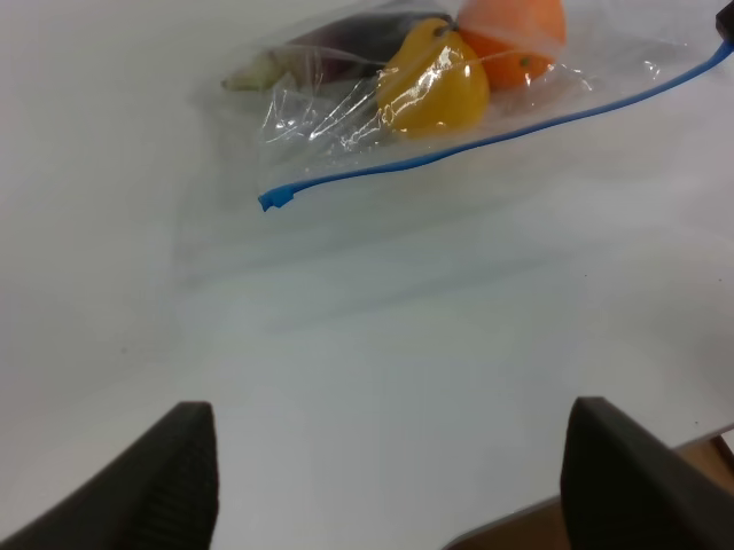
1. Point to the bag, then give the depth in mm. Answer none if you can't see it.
(x=424, y=99), 443mm
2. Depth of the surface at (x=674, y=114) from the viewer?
501mm.
